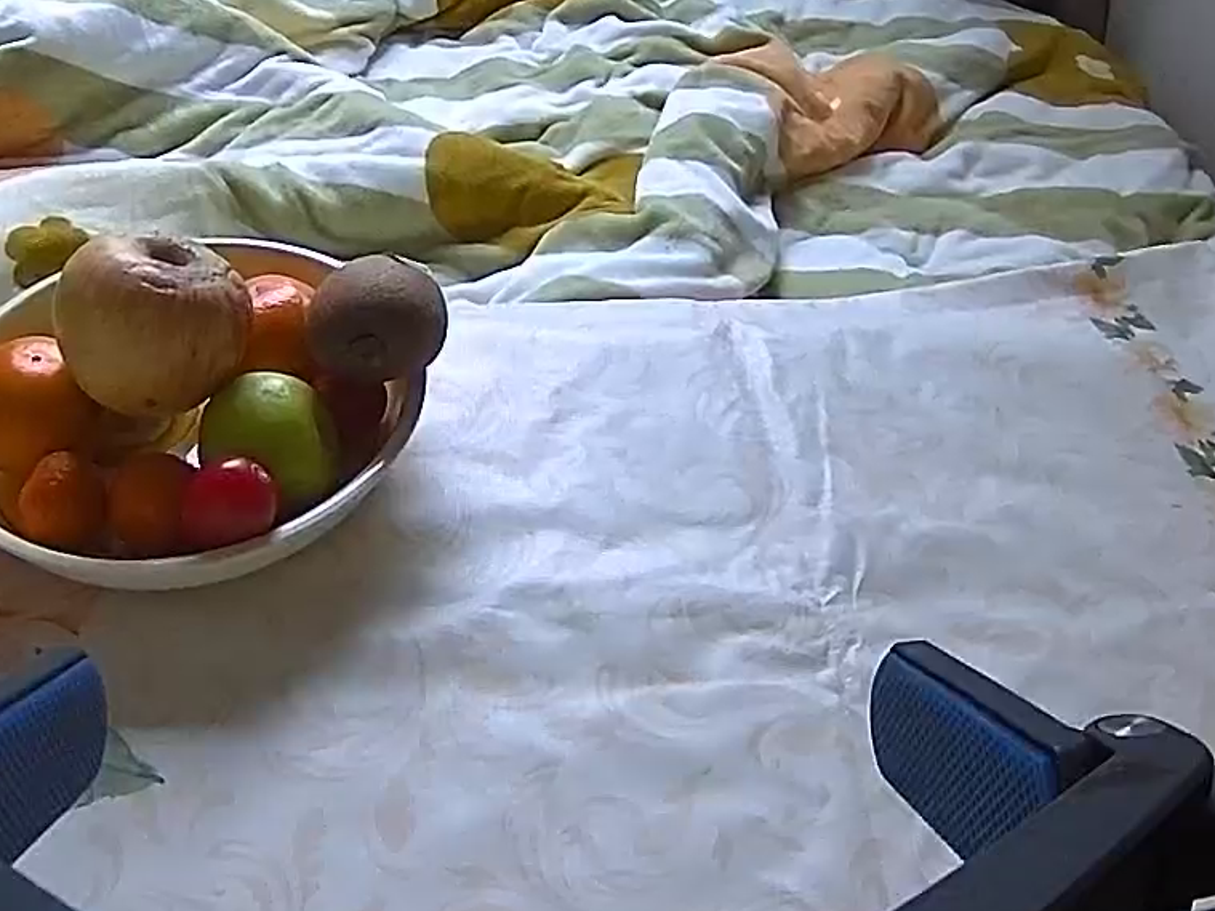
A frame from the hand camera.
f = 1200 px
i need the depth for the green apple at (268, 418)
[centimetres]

40.0cm.

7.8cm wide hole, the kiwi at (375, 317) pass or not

Yes.

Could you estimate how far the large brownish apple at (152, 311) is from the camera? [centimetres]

38.1cm.

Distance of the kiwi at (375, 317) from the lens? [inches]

16.5in.

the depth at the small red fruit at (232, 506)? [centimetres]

37.4cm.

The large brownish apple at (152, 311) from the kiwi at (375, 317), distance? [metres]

0.079m.

